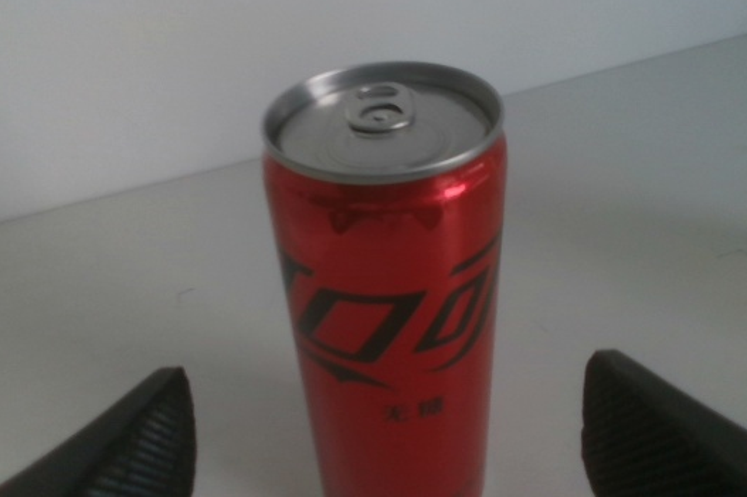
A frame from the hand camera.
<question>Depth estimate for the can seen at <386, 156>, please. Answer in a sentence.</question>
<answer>The range from the camera to the can seen at <386, 156> is 15.2 cm.</answer>
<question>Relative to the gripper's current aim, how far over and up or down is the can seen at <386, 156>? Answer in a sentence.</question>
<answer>Relative to where the gripper currently aims, the can seen at <386, 156> lies 0.0 cm left and 3.6 cm up.</answer>
